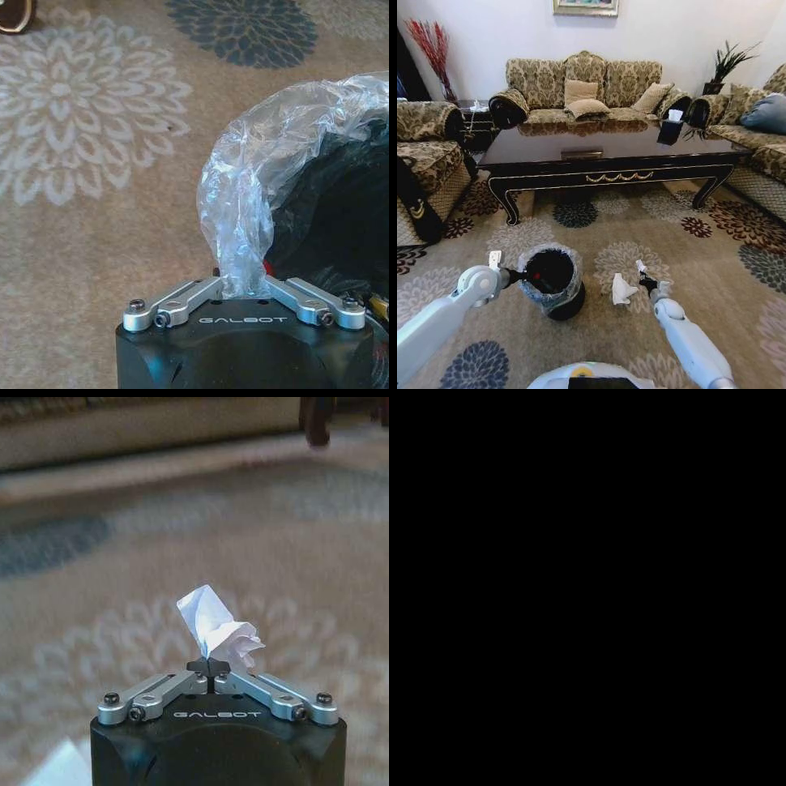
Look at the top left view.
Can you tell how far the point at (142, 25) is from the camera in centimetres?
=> Roughly 68.9cm
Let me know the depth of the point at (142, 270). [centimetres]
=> Roughly 43.6cm
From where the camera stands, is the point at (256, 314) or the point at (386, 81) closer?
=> The point at (256, 314)
